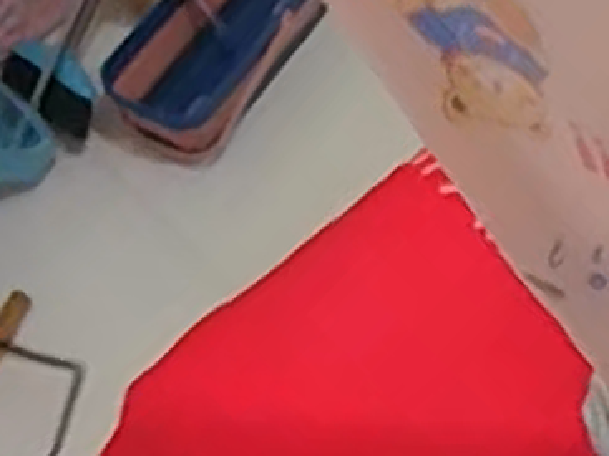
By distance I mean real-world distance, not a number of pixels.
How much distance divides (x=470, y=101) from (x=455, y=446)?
2.549ft

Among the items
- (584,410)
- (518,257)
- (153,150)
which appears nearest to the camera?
(518,257)

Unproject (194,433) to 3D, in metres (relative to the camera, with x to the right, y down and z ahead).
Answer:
(-0.120, 0.227, 1.356)

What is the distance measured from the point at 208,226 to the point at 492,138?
1512 millimetres

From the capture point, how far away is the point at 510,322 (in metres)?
1.33

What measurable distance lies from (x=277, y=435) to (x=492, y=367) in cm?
24.6

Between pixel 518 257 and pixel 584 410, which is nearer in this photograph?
pixel 518 257

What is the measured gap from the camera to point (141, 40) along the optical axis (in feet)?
6.99

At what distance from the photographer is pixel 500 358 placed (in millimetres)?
1317

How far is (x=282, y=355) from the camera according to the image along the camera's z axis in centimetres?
137.0

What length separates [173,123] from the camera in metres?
2.11

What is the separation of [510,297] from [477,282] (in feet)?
0.13

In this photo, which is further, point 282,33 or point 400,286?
point 282,33

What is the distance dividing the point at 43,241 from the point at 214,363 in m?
0.84

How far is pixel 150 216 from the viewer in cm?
210.6

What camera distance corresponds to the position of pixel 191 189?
2098 millimetres

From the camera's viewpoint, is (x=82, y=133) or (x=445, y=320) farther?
(x=82, y=133)

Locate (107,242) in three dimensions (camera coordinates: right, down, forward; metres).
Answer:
(-0.333, 0.026, 2.106)

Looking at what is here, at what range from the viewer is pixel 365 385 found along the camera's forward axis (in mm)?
1345

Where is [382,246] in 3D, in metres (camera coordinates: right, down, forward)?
(0.088, 0.021, 1.382)

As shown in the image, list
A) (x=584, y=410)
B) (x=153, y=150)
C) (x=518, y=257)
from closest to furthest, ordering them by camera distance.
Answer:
(x=518, y=257) → (x=584, y=410) → (x=153, y=150)

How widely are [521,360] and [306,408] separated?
0.795 feet

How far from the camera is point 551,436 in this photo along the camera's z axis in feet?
4.15
